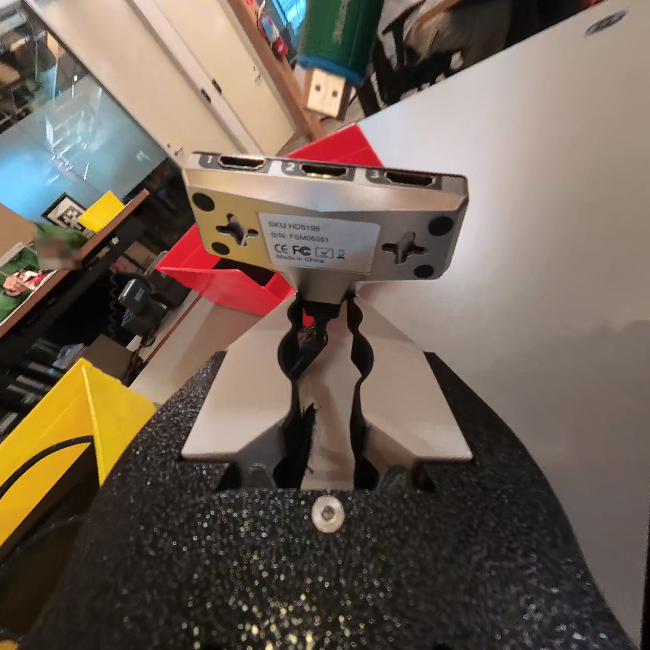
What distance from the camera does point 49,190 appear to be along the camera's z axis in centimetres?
278.1

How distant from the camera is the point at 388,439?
0.067 metres

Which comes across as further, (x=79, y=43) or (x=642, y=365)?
(x=79, y=43)

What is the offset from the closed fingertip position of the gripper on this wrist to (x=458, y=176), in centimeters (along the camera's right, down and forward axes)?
(4.0, -2.9, -7.0)

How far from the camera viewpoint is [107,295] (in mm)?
1531

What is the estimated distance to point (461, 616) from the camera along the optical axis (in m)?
0.039

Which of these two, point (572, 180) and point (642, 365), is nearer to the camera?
point (642, 365)

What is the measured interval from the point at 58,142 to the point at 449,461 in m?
4.320

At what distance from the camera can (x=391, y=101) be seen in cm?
185.3

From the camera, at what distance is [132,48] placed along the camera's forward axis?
3096 mm

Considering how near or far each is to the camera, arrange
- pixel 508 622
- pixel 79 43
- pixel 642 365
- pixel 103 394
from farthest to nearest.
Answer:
pixel 79 43
pixel 103 394
pixel 642 365
pixel 508 622

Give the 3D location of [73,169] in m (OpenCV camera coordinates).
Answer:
(-2.665, -1.649, 2.891)

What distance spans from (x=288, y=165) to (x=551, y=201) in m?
0.249

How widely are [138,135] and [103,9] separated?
3.755 ft

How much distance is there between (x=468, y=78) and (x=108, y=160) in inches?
158.75

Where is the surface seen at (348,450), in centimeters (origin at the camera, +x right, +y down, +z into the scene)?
(1.7, 9.0, 19.6)

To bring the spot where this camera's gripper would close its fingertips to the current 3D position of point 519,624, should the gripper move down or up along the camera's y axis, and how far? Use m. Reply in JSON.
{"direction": "down", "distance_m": 0.057}

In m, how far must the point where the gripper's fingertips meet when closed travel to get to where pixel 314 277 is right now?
0.038

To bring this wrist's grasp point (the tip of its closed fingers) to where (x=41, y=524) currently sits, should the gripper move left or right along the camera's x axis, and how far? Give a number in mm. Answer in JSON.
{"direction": "left", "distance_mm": 241}

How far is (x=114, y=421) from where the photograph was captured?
23.4cm

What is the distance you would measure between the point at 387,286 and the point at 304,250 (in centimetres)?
18.6

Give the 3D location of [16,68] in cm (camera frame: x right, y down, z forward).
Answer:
(-288.4, -240.0, 255.2)

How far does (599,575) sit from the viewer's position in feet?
0.358

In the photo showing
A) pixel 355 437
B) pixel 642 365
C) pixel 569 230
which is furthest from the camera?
pixel 569 230

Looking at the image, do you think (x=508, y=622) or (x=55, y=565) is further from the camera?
(x=55, y=565)

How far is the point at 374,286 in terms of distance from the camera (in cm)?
28.2

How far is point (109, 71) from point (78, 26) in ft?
1.200
